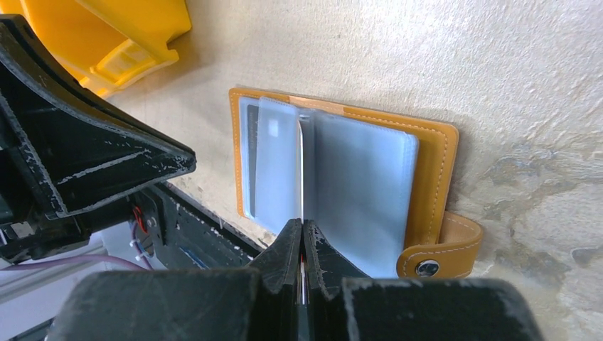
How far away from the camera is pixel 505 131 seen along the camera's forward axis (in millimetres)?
120

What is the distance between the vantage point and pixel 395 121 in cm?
14.6

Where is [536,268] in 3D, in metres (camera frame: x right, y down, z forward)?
(0.095, 0.039, 0.126)

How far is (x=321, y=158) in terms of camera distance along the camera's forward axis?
0.557 feet

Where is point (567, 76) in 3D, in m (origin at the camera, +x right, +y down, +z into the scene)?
(0.088, -0.033, 0.103)

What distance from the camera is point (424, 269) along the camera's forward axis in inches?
4.90

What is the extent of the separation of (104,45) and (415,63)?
0.959 ft

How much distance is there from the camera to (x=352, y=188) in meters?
0.162

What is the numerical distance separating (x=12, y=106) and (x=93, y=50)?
17.1 cm

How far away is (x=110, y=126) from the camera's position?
0.565 ft

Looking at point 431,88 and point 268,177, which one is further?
point 268,177

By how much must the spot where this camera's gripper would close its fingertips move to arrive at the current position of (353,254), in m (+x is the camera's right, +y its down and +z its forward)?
(0.028, 0.019, 0.026)

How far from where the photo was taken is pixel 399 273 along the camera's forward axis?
0.423ft

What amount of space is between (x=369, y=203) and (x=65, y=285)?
2.573ft

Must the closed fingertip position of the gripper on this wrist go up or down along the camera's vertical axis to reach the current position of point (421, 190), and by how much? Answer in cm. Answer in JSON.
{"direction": "up", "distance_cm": 1.9}

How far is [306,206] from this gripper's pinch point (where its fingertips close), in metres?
0.030

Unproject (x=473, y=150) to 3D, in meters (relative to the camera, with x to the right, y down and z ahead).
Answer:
(0.070, -0.010, 0.130)

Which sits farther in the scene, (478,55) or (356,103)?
(356,103)

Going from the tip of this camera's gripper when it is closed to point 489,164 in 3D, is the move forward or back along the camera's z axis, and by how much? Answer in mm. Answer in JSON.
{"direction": "back", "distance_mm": 21}

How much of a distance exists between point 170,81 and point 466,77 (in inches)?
10.17

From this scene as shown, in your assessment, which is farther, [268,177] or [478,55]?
[268,177]

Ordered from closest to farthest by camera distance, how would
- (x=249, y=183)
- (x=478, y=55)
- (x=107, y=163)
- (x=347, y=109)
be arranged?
(x=478, y=55) → (x=347, y=109) → (x=107, y=163) → (x=249, y=183)

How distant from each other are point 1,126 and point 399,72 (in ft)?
0.602

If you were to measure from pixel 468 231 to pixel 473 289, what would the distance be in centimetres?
11.7

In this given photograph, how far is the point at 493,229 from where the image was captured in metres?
0.133

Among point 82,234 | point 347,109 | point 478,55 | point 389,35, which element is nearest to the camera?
point 478,55

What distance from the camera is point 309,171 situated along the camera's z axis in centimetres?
17.3
